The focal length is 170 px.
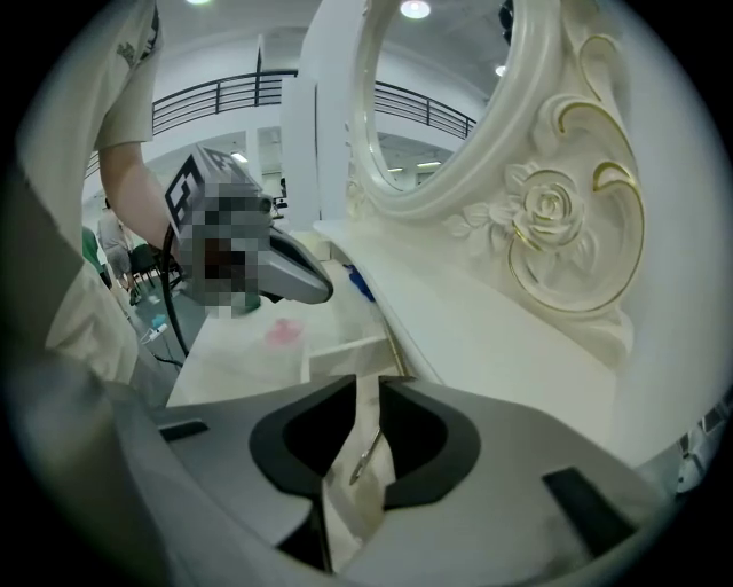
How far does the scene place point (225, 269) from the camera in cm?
13.2

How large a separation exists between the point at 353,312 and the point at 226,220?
222 millimetres

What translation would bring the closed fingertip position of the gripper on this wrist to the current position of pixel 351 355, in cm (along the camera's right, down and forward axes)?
(-0.7, 1.0, 5.0)

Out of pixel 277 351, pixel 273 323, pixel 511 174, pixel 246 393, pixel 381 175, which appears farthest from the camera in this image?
pixel 381 175

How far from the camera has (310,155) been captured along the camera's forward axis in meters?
1.065

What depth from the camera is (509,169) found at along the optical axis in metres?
0.120

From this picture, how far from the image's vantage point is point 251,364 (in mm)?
193

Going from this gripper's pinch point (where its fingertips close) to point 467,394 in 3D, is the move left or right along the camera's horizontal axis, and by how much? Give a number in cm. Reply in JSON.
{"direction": "right", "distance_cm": 5.6}

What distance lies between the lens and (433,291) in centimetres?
18.0

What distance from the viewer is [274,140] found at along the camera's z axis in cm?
282.4

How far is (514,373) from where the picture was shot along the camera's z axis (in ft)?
0.285

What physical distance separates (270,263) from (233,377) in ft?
0.531

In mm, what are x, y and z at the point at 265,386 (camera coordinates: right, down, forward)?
(-116, 113, 168)

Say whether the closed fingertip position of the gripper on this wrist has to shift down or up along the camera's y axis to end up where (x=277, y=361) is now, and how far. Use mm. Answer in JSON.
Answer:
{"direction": "down", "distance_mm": 41}

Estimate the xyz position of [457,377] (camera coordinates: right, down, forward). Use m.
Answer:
(0.055, 0.053, 0.090)

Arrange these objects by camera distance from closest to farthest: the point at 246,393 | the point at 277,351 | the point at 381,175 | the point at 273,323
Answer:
the point at 246,393 → the point at 277,351 → the point at 273,323 → the point at 381,175

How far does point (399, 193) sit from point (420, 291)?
212 mm

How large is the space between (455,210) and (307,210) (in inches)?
52.11

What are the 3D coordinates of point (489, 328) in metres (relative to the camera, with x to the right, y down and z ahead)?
(0.106, 0.034, 0.127)

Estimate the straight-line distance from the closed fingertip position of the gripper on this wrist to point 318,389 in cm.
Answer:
3.2

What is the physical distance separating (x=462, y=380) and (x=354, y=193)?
0.526m

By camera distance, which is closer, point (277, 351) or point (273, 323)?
point (277, 351)

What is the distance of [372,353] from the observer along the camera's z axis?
0.541 ft

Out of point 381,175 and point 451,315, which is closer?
point 451,315

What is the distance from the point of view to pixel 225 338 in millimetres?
224

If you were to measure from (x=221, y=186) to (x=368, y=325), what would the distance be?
0.806 feet
